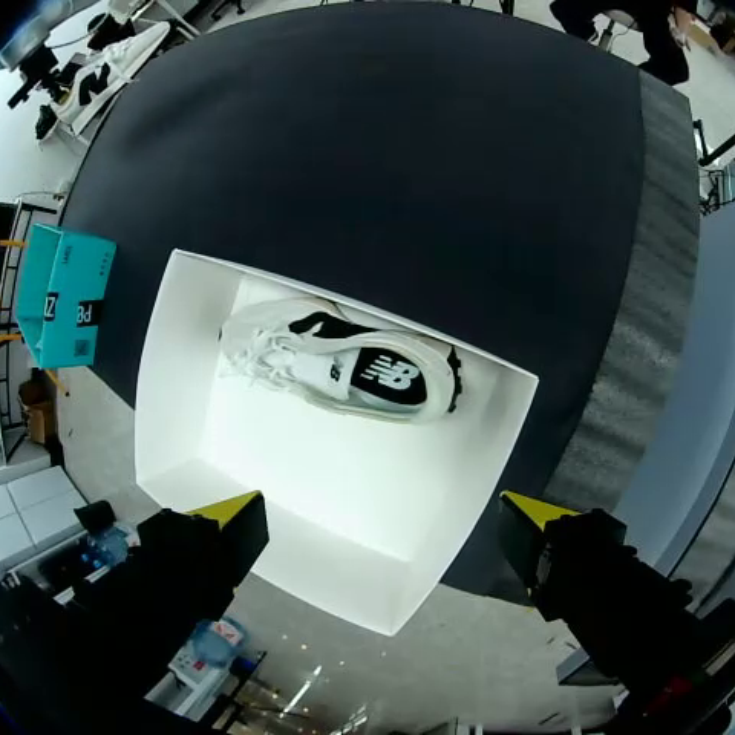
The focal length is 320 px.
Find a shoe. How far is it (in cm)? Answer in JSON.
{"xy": [296, 345], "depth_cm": 31.5}
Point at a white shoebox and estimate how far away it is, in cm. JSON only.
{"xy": [374, 501], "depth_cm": 40.0}
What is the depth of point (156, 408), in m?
0.336
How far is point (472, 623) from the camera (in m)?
1.184
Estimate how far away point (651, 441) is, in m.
0.320
